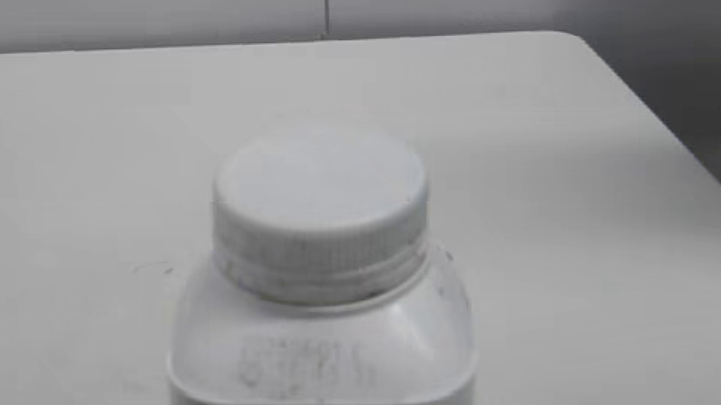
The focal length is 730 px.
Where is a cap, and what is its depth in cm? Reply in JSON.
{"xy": [319, 205], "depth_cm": 12.3}
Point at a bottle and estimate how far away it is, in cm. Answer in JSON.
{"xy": [322, 359], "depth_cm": 12.5}
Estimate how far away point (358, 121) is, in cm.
45.7
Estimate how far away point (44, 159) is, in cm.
43.5
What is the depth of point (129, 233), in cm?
35.9
